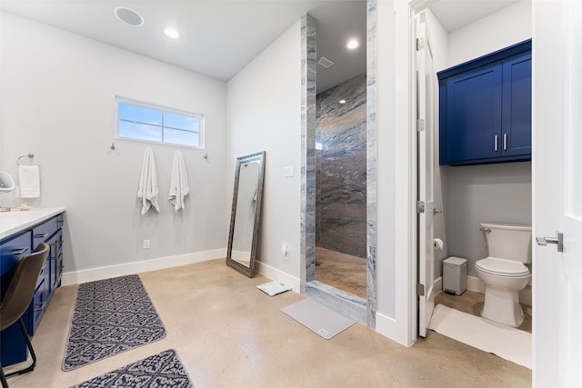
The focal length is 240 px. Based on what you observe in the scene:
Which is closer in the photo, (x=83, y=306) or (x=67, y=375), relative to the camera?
(x=67, y=375)

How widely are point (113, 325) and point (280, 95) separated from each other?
270cm

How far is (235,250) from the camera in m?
3.42

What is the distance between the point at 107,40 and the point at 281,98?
86.5 inches

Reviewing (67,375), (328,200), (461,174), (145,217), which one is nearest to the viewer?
(67,375)

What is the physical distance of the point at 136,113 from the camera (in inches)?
126

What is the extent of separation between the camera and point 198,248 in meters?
3.65

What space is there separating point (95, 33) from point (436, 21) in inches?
148

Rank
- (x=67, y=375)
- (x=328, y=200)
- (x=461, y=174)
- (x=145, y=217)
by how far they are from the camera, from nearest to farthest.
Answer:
(x=67, y=375) → (x=461, y=174) → (x=145, y=217) → (x=328, y=200)

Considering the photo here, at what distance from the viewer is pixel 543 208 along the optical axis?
3.19 feet

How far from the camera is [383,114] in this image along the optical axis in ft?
5.92

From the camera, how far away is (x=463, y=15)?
2477mm

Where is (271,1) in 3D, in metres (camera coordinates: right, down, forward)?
(-0.19, -1.85, 2.31)

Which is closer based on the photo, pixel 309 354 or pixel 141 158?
pixel 309 354

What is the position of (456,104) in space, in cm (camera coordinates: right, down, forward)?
(172, -94, 250)

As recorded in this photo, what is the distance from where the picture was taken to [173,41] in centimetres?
289

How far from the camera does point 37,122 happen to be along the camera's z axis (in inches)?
100.0

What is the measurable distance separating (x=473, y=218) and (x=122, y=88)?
4.43 m

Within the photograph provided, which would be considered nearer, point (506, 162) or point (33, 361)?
point (33, 361)

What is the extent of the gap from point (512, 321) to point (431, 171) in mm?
1331

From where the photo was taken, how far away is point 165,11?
7.89ft

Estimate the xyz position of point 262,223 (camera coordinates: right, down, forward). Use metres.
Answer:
(-0.37, 0.39, 3.12)

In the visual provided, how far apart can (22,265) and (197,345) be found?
1083 mm
